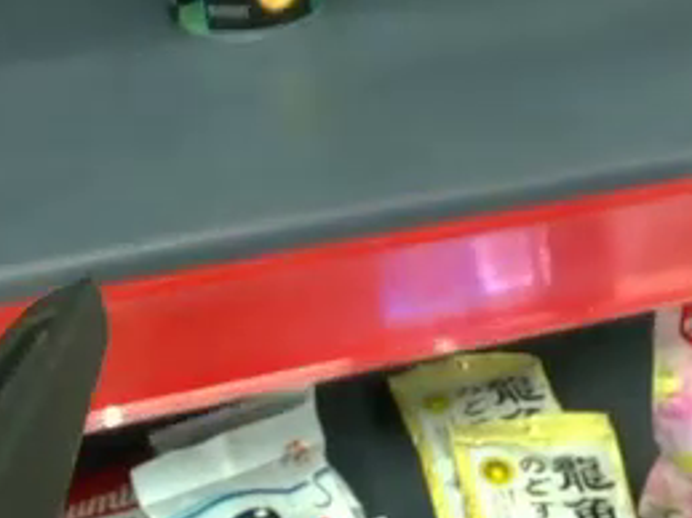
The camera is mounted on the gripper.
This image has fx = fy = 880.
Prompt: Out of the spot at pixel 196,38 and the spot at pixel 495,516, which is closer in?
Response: the spot at pixel 196,38

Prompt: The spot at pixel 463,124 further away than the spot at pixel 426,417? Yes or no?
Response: no

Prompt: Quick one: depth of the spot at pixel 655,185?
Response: ~0.276 m

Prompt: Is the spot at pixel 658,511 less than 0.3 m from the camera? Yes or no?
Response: no

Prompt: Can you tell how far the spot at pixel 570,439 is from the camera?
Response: ~0.667 m

